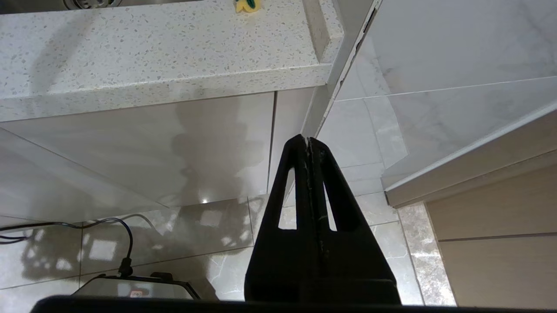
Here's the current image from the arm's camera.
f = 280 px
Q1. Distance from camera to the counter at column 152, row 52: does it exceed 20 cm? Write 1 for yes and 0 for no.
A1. 1

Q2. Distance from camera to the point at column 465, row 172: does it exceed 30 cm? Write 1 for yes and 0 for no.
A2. 1

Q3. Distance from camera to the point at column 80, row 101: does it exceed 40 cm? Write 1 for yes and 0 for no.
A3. 0

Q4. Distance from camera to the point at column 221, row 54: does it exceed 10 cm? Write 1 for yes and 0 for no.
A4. 1

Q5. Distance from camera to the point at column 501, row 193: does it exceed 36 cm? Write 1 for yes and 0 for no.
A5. 1

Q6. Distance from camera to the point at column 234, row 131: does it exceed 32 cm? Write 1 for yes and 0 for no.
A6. 1

